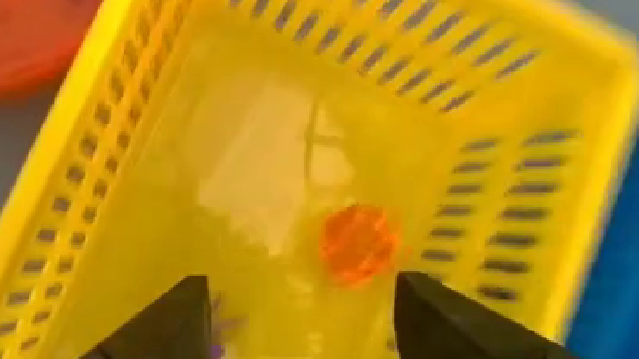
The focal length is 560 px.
the yellow basket @ (508, 163) in-plane end effector correction: Right 2.3 in, up 0.7 in
TCP to the yellow basket @ (508, 163) along tool axis: 1.8 in
